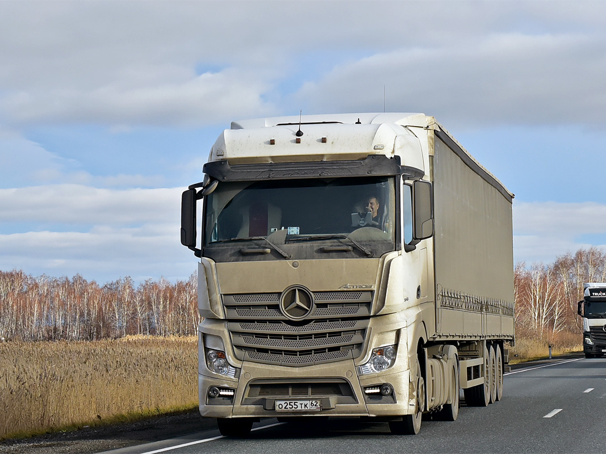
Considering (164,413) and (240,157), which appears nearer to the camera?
(240,157)

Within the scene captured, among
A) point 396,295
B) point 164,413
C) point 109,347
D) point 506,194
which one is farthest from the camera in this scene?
point 109,347

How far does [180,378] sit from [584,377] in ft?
69.7

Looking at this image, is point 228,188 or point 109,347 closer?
point 228,188

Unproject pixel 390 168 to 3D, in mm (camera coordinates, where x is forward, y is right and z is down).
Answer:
(20528, 1070, -719)

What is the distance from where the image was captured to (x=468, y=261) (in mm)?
28492

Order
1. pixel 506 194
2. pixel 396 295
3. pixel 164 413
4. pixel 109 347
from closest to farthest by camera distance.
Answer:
pixel 396 295 → pixel 164 413 → pixel 506 194 → pixel 109 347

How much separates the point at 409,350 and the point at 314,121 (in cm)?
491

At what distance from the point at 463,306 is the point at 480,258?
4213 mm

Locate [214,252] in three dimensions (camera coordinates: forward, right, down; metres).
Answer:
(20.71, -1.09, 0.32)

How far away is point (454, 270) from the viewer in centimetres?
2592

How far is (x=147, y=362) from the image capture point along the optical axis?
3792cm

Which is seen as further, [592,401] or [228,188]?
[592,401]

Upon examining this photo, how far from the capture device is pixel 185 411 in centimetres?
3191

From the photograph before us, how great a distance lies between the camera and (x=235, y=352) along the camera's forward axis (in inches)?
797

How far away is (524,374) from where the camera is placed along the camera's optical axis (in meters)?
59.5

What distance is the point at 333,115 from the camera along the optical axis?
24.2 metres

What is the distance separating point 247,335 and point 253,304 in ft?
1.26

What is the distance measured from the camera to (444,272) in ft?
80.6

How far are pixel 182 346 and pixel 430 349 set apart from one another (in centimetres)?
3199

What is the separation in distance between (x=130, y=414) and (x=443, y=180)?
8.26 m

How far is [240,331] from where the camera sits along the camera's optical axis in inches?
797

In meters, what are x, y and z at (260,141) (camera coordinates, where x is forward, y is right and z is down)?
(21.42, -0.54, -1.10)
